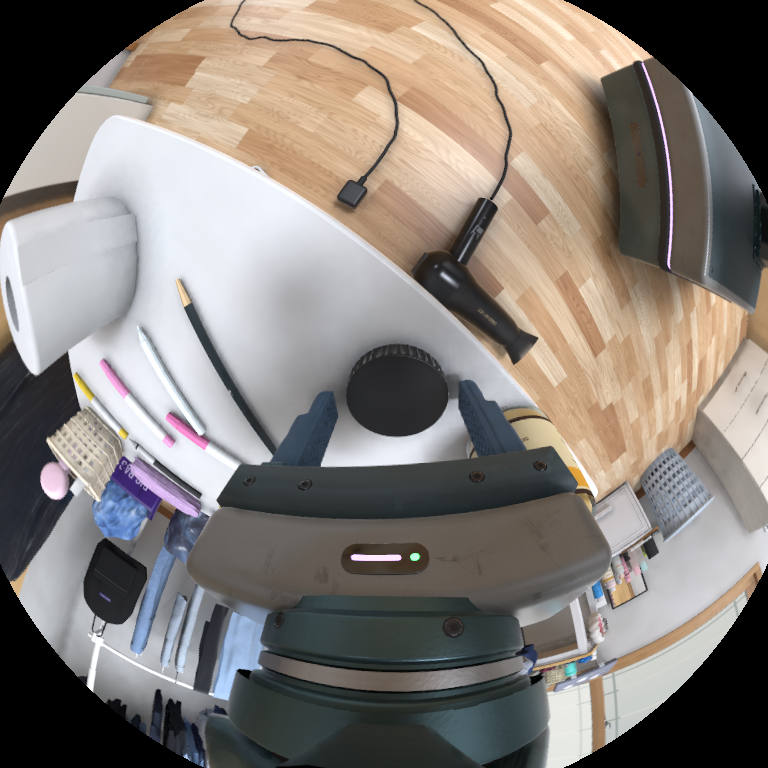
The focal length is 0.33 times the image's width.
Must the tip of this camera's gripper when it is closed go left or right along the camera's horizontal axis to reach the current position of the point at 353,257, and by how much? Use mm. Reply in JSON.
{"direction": "left", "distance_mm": 25}

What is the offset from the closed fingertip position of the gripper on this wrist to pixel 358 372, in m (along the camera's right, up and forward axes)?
(-0.023, 0.017, -0.013)

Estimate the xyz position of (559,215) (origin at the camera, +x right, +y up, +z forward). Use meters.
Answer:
(0.328, 0.315, 0.324)

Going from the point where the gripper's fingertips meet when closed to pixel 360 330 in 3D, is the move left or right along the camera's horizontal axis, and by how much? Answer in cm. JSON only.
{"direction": "left", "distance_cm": 2.2}

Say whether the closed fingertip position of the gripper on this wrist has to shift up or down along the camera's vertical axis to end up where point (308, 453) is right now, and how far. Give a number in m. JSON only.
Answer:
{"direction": "down", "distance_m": 0.022}

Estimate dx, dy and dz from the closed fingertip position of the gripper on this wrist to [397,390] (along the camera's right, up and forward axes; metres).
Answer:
(0.000, 0.006, -0.006)

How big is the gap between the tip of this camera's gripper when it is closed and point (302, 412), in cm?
7.6

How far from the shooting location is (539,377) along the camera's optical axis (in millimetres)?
521

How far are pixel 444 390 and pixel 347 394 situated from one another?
6.1cm

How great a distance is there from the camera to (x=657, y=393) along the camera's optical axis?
53.2 centimetres

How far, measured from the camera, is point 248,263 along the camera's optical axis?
12.7cm

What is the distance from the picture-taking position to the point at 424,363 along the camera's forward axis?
146 millimetres

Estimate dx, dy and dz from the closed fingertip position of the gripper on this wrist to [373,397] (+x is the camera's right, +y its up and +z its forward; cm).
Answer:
(-1.5, 0.1, -0.3)

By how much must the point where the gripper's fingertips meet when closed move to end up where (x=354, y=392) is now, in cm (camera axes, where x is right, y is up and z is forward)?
(-2.6, 0.5, -0.5)

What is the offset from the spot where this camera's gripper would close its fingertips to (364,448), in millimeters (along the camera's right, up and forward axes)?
(-24, -44, 46)

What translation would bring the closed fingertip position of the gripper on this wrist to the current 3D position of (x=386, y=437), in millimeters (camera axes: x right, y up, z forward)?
(-6, -33, 37)

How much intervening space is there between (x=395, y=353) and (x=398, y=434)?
6.2cm

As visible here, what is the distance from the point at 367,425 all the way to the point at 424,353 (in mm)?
63

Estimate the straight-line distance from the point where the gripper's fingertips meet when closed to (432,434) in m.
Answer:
0.055

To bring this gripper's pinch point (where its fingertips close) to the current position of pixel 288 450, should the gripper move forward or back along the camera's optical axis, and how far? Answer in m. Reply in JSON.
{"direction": "back", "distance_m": 0.057}
